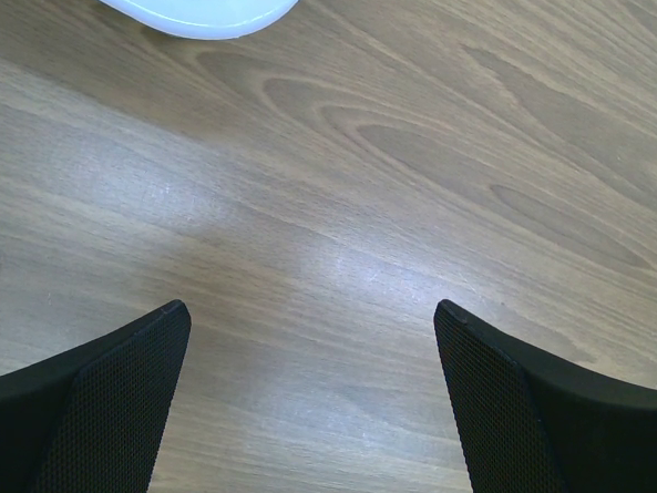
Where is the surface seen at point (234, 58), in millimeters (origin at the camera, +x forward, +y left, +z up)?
(227, 49, 98)

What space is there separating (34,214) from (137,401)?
0.451ft

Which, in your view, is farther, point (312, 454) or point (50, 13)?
point (312, 454)

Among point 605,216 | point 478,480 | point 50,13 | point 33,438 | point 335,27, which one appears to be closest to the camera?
point 33,438

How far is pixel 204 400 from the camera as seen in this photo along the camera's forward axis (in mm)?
225

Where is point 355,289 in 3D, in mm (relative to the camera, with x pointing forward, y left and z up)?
(249, -15, -25)

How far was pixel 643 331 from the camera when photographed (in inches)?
12.61

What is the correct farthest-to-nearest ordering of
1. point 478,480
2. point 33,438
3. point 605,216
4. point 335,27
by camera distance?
point 605,216 > point 335,27 > point 478,480 > point 33,438

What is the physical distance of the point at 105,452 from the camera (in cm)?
9.4

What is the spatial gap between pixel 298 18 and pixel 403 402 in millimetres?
228

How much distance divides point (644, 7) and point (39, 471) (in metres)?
0.422

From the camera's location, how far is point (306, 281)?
0.788 ft

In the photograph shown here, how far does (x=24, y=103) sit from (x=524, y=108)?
0.924 ft

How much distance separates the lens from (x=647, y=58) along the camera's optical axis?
31.5cm

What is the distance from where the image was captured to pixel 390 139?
0.254 metres

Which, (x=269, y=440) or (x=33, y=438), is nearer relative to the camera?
(x=33, y=438)

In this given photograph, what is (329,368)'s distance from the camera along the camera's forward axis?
0.805 feet

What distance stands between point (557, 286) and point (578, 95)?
0.431ft

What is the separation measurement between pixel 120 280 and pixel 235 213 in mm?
66

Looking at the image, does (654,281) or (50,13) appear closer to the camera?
(50,13)

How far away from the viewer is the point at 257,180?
0.231 meters

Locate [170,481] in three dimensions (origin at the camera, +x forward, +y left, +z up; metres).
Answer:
(0.220, 0.082, -0.122)

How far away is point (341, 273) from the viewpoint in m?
0.247
